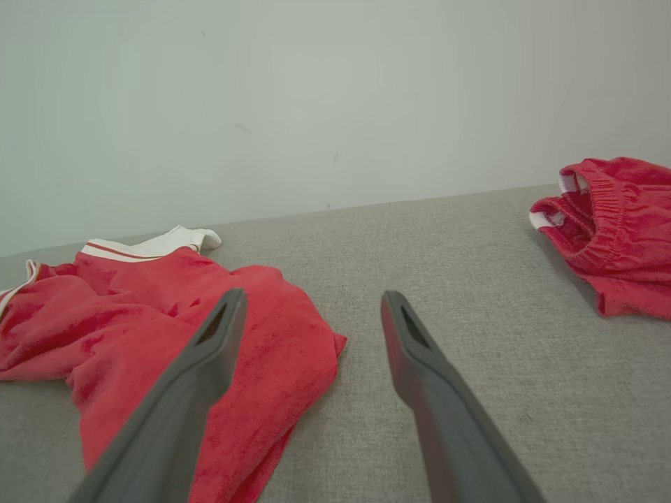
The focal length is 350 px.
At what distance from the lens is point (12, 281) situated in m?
0.39

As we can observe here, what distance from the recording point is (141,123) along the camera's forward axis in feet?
2.09

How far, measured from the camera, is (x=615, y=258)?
21.2 cm

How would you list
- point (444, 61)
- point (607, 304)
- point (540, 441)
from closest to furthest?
1. point (540, 441)
2. point (607, 304)
3. point (444, 61)

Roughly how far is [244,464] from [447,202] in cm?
34.1

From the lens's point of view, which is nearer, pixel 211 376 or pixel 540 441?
pixel 211 376

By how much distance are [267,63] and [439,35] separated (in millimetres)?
279

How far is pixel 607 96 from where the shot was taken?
0.56m

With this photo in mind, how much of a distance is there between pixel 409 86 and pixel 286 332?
523 millimetres

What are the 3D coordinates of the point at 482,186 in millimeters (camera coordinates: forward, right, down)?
(652, 273, -122)

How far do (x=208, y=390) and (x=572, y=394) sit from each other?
179 millimetres

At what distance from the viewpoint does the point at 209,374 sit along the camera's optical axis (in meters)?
0.08

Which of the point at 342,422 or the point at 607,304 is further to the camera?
the point at 607,304

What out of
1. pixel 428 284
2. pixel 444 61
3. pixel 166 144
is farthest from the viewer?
pixel 166 144

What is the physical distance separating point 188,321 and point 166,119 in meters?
0.59

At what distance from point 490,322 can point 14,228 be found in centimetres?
107.8

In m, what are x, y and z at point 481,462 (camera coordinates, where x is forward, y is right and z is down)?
(0.061, 0.026, 0.037)

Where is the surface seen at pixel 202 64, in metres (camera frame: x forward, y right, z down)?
(0.576, -0.231, -0.324)

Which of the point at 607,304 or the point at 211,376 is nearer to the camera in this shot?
the point at 211,376

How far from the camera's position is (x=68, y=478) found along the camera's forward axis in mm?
170

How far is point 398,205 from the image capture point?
16.41 inches

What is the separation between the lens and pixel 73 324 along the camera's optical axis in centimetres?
20.2

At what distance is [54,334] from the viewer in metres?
0.20
